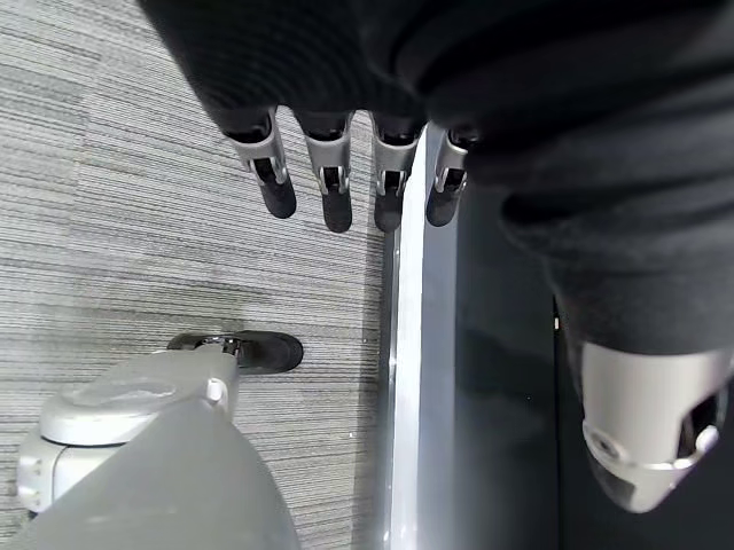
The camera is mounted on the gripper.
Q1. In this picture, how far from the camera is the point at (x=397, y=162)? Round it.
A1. about 0.15 meters

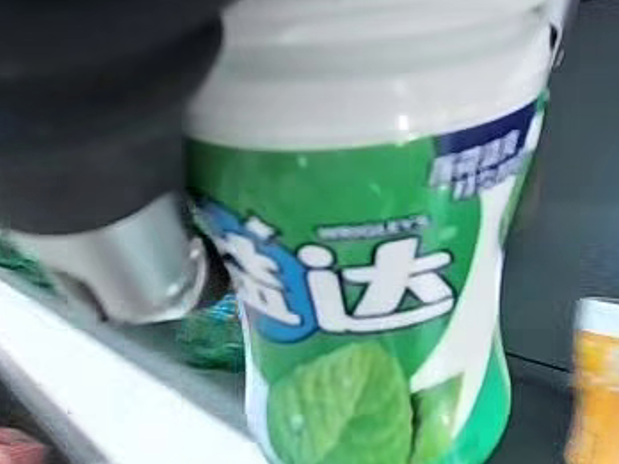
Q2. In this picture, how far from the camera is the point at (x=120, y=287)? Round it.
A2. about 0.09 meters

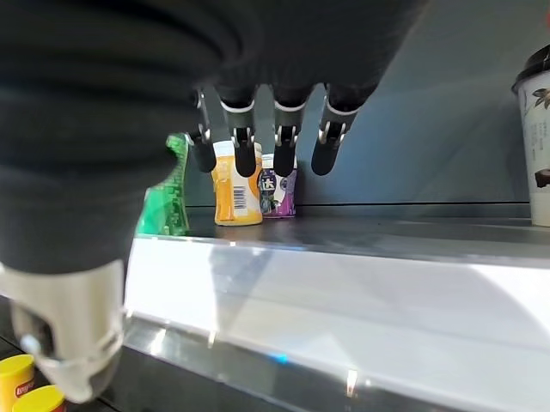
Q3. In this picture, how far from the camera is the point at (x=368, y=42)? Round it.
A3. about 0.06 meters

